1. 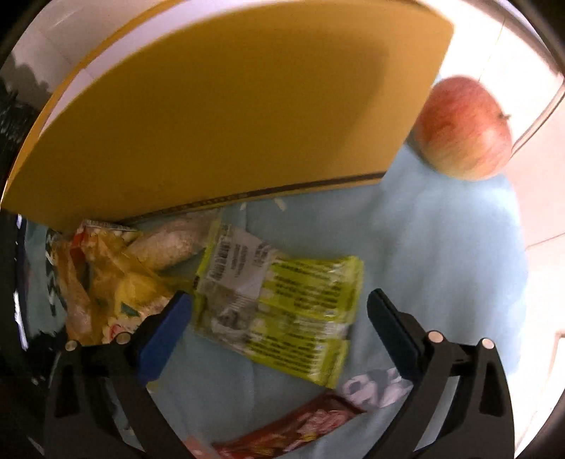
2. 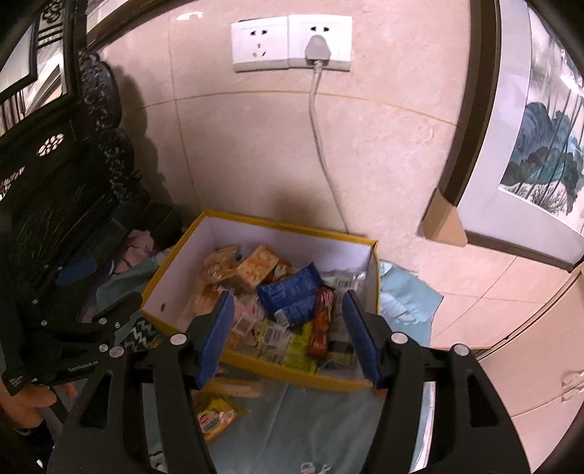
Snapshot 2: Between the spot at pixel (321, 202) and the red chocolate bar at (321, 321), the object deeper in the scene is the spot at pixel (321, 202).
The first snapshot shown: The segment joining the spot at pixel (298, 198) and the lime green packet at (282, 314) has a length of 0.069 m.
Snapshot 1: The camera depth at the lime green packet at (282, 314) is 0.114 m.
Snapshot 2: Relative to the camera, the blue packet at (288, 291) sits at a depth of 0.351 m.
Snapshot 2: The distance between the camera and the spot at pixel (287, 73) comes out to 0.254 m.
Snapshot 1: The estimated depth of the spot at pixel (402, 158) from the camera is 0.130 m.
